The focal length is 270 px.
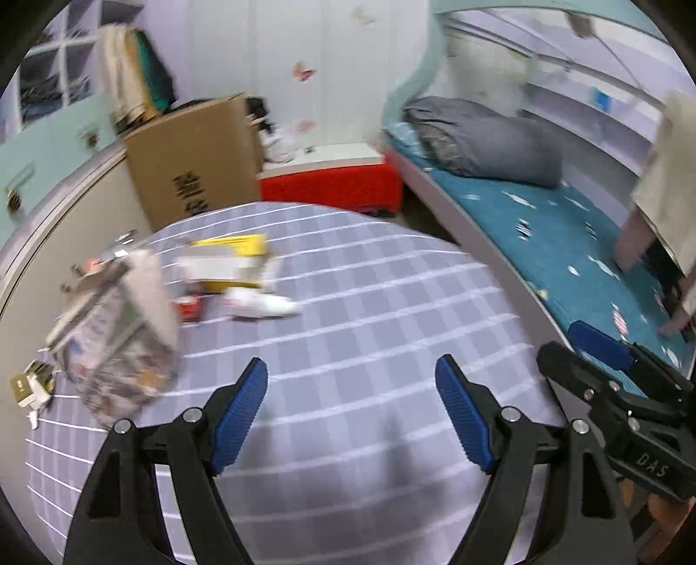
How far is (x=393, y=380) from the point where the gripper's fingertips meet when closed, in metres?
0.069

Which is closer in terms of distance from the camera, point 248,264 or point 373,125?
point 248,264

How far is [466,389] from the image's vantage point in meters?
0.086

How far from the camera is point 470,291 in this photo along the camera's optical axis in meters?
0.241

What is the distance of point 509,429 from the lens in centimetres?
6.3

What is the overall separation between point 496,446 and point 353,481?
0.113m

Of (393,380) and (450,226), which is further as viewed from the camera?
(450,226)

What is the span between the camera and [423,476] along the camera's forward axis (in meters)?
0.136

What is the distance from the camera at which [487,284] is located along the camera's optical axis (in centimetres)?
24.6

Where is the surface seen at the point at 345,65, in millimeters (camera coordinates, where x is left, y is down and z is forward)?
(32, -1285, 1122)

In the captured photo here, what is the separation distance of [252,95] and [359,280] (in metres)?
1.506

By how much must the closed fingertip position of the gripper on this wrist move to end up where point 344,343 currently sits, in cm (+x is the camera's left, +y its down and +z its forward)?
(0.5, 0.6, 7.6)

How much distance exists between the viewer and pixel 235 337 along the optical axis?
0.207 meters

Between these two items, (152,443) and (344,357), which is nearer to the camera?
(152,443)

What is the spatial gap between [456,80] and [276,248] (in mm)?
1836

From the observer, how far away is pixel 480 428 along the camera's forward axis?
0.068 meters

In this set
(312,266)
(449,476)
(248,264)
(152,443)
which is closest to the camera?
(152,443)

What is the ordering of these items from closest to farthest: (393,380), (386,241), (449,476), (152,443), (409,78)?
(152,443)
(449,476)
(393,380)
(386,241)
(409,78)

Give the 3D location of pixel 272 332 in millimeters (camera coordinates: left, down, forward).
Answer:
(65, 35, 212)

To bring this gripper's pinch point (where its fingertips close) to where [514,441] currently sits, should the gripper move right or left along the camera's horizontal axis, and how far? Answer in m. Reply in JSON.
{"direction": "right", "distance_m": 0.048}

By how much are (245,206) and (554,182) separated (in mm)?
1641

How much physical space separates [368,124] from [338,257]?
154.4cm

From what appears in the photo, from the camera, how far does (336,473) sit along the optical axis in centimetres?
13.9

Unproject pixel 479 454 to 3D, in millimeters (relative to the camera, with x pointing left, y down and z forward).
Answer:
(-39, 50, 63)

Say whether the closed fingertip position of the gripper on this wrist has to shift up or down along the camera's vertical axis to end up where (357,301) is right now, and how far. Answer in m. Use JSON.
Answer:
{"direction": "up", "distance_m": 0.025}

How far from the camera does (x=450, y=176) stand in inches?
43.03

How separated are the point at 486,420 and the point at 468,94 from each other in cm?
203.2
